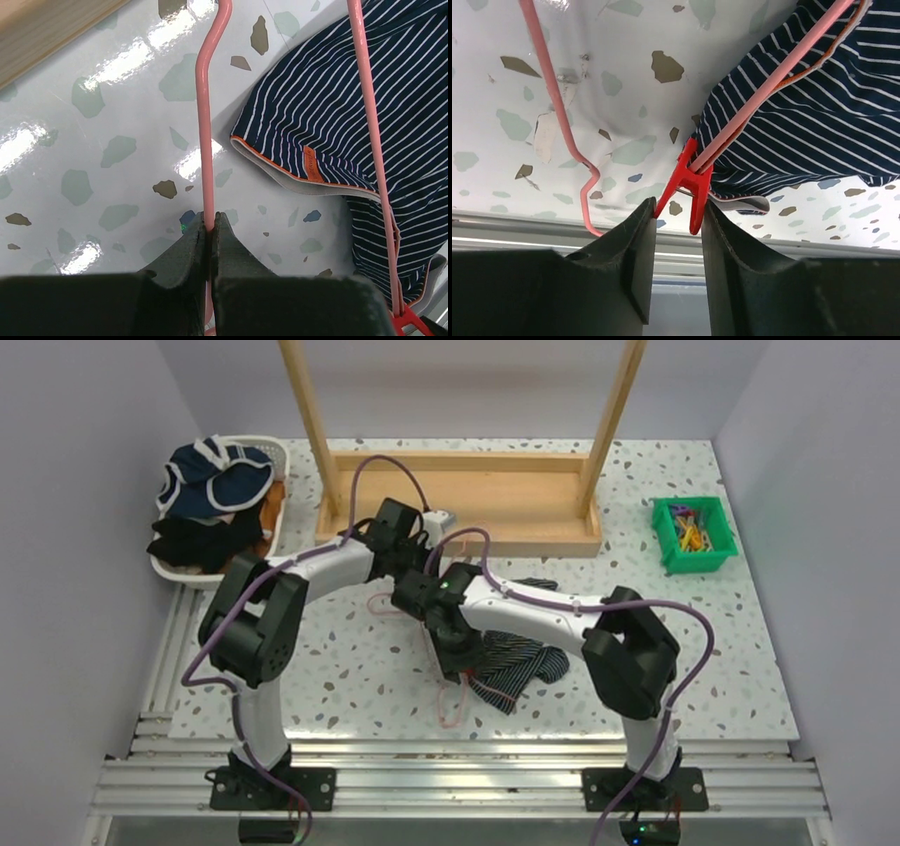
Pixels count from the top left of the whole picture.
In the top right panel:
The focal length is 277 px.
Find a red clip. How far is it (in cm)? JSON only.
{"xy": [690, 182], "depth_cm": 13.0}
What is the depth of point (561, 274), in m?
0.04
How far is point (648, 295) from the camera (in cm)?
10.3
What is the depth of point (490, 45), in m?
0.13
